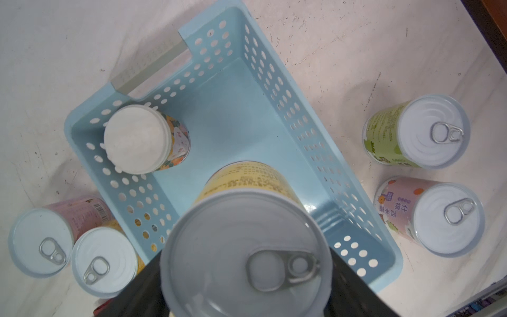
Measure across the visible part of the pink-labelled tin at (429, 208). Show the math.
True size ≈ 6.8 cm
Edges: (424, 247), (433, 181)
Apparent size = sqrt((433 - 424)^2 + (247 - 181)^2) = 67 px
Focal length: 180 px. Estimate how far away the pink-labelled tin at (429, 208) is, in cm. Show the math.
Depth = focal length * true size / apparent size = 180 * 6.8 / 67 = 18.3 cm
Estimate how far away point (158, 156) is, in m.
0.18
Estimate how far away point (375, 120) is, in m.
0.23
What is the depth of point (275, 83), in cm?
19.3
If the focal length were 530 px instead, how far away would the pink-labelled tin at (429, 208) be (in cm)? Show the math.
Depth = focal length * true size / apparent size = 530 * 6.8 / 67 = 53.8 cm
